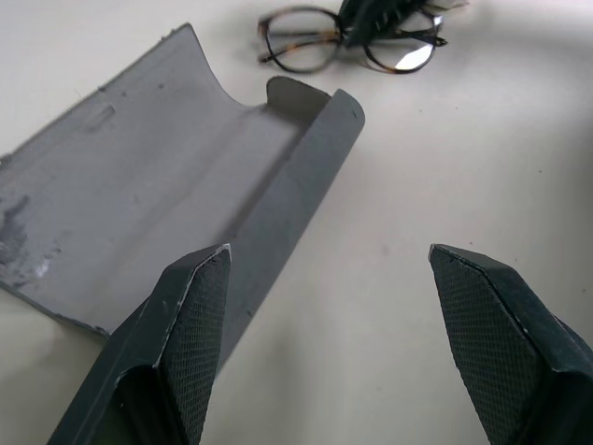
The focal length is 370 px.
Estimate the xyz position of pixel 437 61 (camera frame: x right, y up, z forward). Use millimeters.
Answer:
(99, 113, 256)

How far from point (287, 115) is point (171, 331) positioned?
7.00 inches

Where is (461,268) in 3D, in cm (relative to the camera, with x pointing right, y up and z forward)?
(3.8, -1.1, 8.5)

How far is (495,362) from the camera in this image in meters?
0.070

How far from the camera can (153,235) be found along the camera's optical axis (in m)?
0.175

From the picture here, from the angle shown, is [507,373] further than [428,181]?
No

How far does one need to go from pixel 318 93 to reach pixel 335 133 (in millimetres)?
35

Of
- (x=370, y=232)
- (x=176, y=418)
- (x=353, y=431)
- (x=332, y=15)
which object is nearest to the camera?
(x=176, y=418)

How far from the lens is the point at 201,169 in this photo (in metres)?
0.198

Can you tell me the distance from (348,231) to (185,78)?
0.406ft

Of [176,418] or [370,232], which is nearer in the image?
[176,418]

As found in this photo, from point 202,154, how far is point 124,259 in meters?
0.070

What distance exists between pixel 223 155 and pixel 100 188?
0.064 m

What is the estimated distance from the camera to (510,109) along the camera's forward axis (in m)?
0.231

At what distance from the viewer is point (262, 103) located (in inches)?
8.96

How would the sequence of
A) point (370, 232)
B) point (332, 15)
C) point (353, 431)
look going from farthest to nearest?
1. point (332, 15)
2. point (370, 232)
3. point (353, 431)

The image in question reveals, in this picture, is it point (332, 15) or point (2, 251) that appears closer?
point (2, 251)

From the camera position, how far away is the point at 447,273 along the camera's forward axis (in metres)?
0.094

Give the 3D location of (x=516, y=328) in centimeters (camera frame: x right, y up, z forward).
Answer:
(3.8, -1.9, 6.3)

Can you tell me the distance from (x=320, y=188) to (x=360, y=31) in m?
0.135

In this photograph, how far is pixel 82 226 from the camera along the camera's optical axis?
165 millimetres

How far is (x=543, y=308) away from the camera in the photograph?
0.217 feet

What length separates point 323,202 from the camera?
0.613ft
